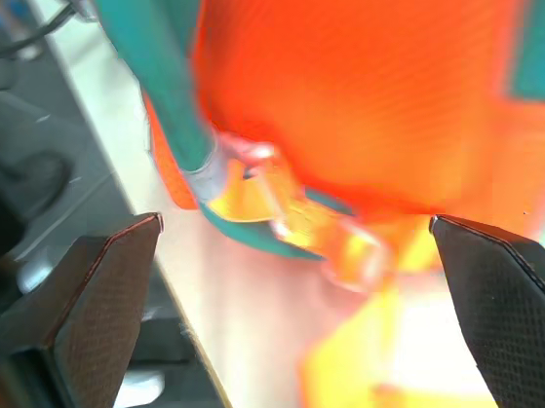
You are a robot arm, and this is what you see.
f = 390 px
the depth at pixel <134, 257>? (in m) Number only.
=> 0.084
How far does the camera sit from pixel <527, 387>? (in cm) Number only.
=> 6.6
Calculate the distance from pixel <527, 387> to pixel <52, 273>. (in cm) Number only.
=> 8.6
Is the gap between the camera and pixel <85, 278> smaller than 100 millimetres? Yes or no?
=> Yes
